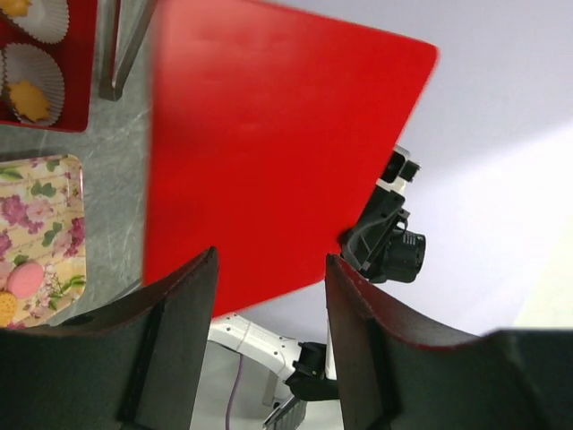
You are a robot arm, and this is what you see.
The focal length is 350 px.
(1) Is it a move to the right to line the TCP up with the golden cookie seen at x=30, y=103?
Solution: No.
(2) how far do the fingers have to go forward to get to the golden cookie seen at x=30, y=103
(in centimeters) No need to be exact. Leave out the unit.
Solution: 24
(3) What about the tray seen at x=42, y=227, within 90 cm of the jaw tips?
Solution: Yes.
